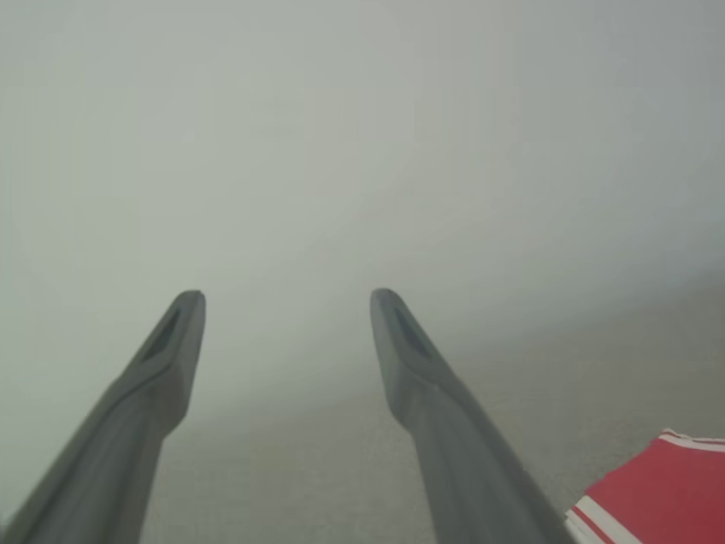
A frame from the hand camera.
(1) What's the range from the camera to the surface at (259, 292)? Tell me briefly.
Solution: Roughly 543 mm from the viewpoint.
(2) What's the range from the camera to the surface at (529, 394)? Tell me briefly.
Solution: Roughly 381 mm from the viewpoint.
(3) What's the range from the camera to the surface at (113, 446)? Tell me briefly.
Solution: Roughly 61 mm from the viewpoint.
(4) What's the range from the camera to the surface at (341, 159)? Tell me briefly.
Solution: Roughly 507 mm from the viewpoint.
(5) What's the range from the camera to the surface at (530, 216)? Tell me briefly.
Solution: Roughly 584 mm from the viewpoint.
